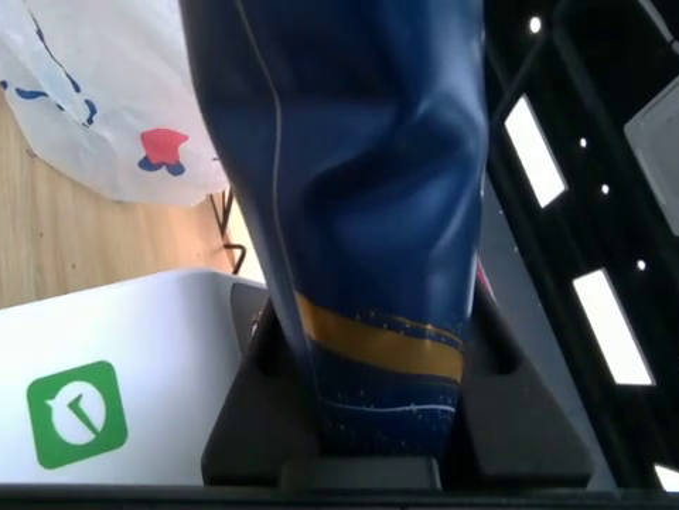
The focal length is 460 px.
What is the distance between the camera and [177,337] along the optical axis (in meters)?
0.10

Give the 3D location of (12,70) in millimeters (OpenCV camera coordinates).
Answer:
(-95, -54, 134)

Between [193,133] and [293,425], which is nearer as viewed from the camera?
[293,425]

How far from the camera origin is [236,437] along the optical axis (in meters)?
0.07

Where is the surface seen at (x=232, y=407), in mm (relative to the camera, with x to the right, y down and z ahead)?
(-17, 24, 74)

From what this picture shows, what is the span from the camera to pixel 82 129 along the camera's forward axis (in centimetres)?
14.8

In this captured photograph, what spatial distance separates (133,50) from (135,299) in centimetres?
6.5

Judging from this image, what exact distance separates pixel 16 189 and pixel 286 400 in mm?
127

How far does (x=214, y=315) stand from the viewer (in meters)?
0.11

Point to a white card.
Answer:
(70, 411)

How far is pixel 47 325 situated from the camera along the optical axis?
9.7cm

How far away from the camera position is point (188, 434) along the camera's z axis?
94mm

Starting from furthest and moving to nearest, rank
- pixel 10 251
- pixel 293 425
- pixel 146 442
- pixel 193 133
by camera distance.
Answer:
1. pixel 193 133
2. pixel 10 251
3. pixel 146 442
4. pixel 293 425

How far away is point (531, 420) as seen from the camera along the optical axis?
0.07 m

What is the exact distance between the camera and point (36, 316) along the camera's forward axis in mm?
99

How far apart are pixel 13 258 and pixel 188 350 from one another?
0.259 ft

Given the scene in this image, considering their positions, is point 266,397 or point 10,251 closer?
point 266,397
